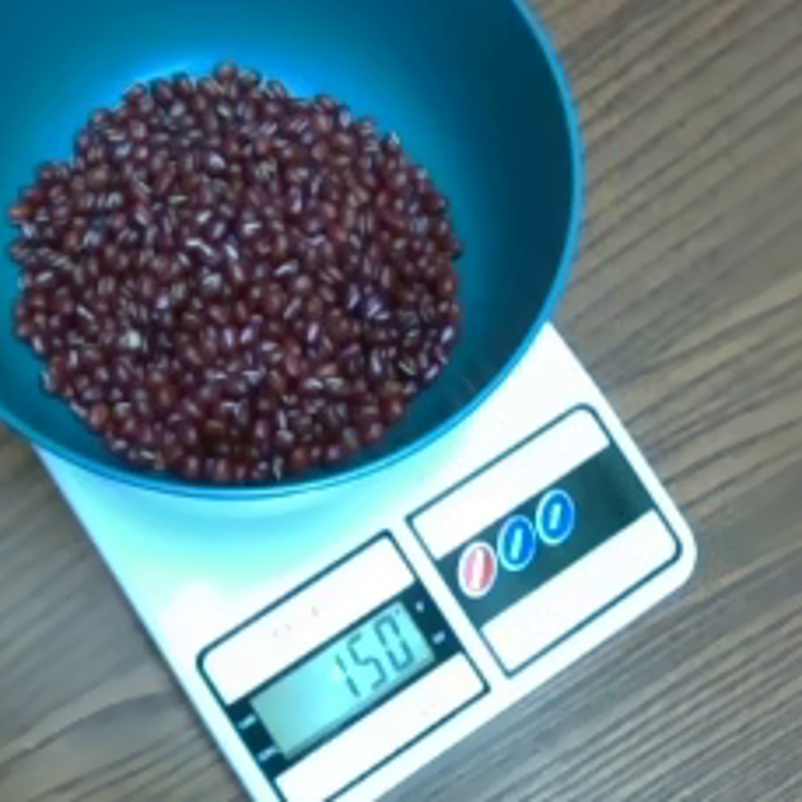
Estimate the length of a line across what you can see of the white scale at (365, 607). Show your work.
Real size: about 15.2 cm
Edge pixels: (165, 657), (594, 384)
Apparent size = sqrt((594 - 165)^2 + (657 - 384)^2) = 508 px
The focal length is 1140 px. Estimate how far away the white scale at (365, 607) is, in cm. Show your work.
Distance = focal length * real size / apparent size = 1140 * 15.2 / 508 = 34.1 cm
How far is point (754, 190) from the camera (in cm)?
39.2
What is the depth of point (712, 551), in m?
0.359
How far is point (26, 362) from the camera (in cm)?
30.9
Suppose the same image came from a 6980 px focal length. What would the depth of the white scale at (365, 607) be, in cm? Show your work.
Distance = focal length * real size / apparent size = 6980 * 15.2 / 508 = 208.9 cm
